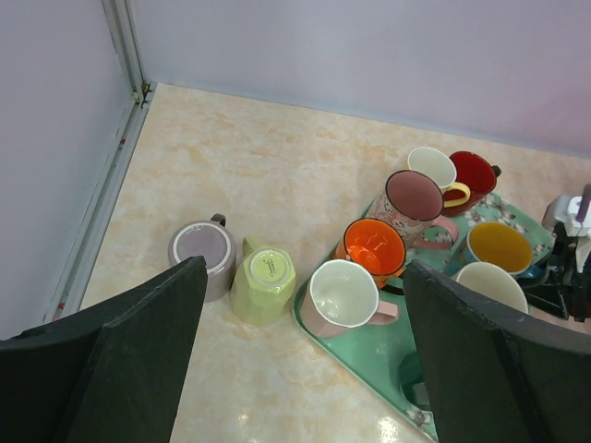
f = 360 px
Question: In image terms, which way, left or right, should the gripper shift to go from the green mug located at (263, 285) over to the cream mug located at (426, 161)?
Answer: Right

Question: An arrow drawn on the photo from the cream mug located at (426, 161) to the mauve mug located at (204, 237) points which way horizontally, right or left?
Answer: Left

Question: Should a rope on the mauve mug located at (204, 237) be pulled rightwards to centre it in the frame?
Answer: Yes

